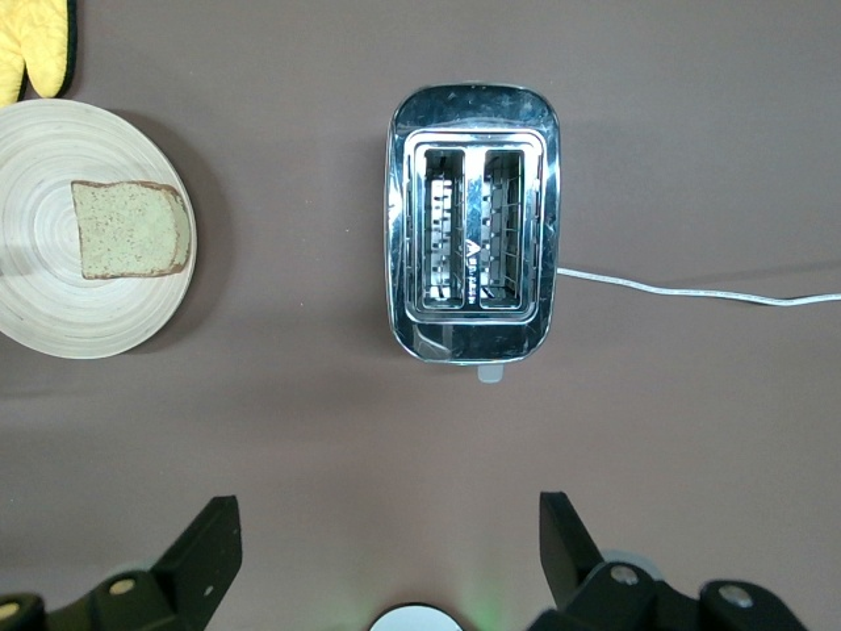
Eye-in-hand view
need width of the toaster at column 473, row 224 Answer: ~15.4 centimetres.
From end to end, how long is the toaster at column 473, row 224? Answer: ~24.5 centimetres.
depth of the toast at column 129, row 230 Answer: ~59.2 centimetres.
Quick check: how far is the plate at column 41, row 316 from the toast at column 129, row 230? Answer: ~17.0 centimetres.
